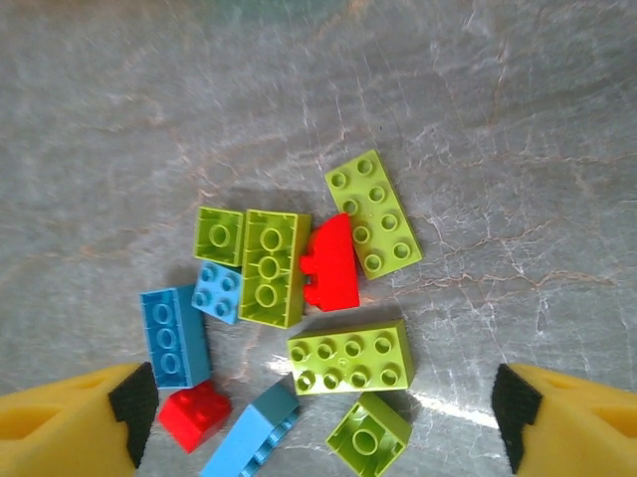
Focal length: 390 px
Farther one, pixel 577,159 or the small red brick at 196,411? the small red brick at 196,411
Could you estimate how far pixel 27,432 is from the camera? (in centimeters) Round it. about 7 centimeters
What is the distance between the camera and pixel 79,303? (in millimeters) about 313 millimeters
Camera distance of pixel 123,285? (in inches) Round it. about 12 inches
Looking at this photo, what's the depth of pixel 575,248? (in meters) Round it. about 0.18 meters
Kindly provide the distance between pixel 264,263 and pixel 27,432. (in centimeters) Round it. about 15 centimeters
